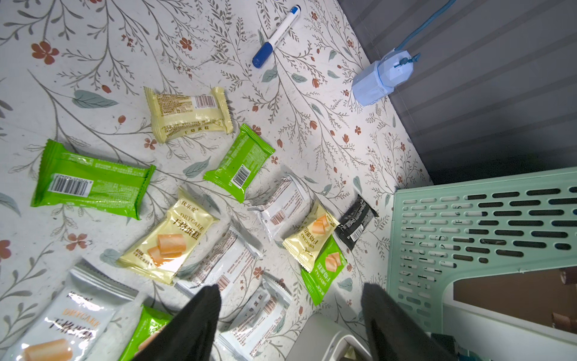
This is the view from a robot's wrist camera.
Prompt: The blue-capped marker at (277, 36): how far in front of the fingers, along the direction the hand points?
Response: 0.31 metres

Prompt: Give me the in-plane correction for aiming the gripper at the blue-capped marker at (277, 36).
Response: Left: 0.02 metres / up: 0.13 metres

